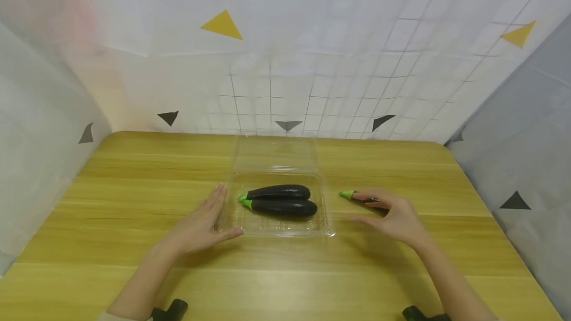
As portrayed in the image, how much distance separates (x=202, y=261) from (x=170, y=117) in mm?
416

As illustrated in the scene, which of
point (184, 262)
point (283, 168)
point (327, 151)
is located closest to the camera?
point (184, 262)

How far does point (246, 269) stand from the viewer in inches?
17.78

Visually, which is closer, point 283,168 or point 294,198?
point 294,198

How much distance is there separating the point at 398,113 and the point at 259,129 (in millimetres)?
389

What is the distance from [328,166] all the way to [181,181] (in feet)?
1.28

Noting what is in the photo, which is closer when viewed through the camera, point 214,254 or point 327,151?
point 214,254

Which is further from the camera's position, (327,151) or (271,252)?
(327,151)

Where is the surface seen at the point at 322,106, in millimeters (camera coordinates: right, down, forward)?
(95, -154, 629)

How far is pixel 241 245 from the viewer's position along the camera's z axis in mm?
485

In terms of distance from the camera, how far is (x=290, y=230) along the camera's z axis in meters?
0.52

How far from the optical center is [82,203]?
20.49 inches

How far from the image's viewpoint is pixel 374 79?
0.57m

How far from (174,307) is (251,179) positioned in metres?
0.31

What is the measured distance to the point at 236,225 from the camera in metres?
0.51

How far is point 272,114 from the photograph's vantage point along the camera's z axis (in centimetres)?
64.6

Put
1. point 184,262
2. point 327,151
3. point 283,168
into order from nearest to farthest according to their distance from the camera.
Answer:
1. point 184,262
2. point 283,168
3. point 327,151

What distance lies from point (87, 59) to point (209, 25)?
0.915 feet

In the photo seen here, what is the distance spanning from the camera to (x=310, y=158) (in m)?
0.67

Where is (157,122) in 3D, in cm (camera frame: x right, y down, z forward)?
(-35.1, -11.7, 64.1)

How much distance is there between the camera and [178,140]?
698 mm

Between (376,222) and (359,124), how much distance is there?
36.3 centimetres

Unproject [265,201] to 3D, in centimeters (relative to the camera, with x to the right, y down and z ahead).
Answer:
(-4.5, 10.4, 54.2)
